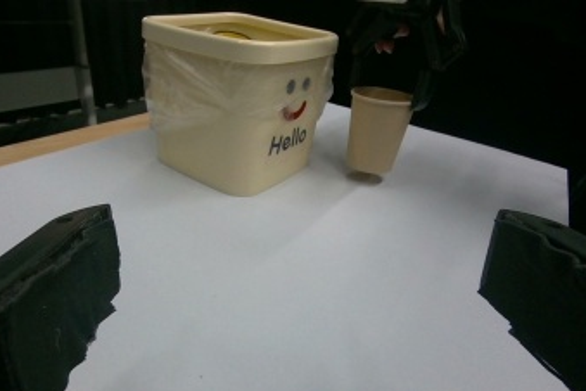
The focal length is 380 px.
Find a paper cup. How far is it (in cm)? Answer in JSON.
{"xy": [379, 104], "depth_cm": 37.9}
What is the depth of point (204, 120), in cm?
35.5
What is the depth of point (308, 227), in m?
0.347
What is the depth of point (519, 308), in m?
0.079
